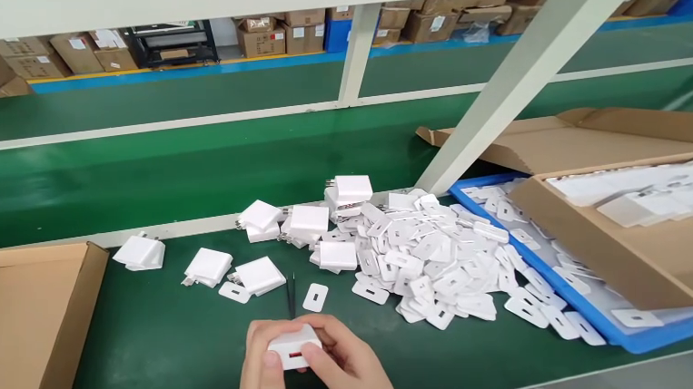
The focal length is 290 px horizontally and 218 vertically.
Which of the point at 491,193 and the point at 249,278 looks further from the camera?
the point at 491,193

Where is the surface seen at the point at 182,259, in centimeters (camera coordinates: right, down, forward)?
(-27.6, 14.8, 43.7)

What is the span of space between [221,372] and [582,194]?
64.5 centimetres

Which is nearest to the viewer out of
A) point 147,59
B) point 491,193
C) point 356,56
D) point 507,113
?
point 507,113

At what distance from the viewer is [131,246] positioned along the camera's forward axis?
0.38 metres

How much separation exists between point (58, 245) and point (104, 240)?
0.232 ft

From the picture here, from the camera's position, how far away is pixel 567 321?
18.90 inches

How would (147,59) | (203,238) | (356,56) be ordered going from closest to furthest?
(203,238)
(356,56)
(147,59)

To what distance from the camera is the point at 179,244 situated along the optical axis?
1.496 feet

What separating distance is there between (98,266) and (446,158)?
59.4 cm

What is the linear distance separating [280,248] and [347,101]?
0.60m

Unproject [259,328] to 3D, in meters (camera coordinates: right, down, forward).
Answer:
(-0.088, 0.179, 0.279)

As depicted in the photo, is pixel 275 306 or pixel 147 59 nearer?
pixel 275 306

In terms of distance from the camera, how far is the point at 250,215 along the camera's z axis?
1.397 ft

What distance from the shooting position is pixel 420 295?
0.43 m

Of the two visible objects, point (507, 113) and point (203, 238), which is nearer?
point (507, 113)

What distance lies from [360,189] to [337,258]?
14.0 cm

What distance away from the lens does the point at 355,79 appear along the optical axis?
0.77 metres

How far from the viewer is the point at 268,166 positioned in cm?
68.6

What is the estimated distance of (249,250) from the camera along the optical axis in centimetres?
47.6

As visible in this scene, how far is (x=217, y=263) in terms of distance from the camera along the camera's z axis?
388 millimetres

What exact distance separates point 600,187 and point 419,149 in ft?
1.10

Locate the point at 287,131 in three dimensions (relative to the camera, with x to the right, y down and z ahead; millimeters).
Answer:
(-159, -223, 759)
